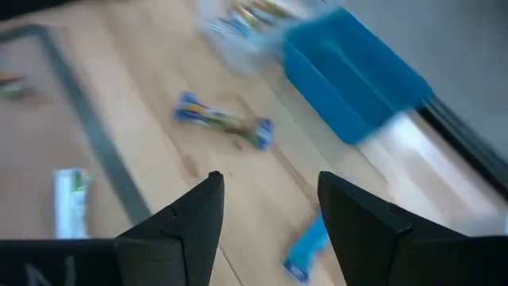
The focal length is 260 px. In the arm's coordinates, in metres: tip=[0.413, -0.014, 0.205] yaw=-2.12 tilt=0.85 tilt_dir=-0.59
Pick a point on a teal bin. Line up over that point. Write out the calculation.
Teal bin: pixel (359, 84)
Going straight down, the gripper lands at: (254, 244)
Error right in the picture ~ 0.172 m
Error up in the picture ~ 0.245 m
Picture right, in the arm's axes = (cos(yaw), sin(yaw)) = (cos(-2.12), sin(-2.12)) = (-0.522, -0.853)
Picture up, in the arm's axes = (-sin(yaw), cos(yaw)) = (0.853, -0.522)
Move = error right * picture right + error up * picture up = 0.172 * (-0.522, -0.853) + 0.245 * (0.853, -0.522) = (0.119, -0.275) m
Goal = tip + move = (0.413, -0.014) + (0.119, -0.275) = (0.532, -0.289) m
Distance to move = sqrt(0.119**2 + (-0.275)**2) = 0.300 m
Lined up before moving (within 0.02 m)? 0.300 >= 0.02, so no
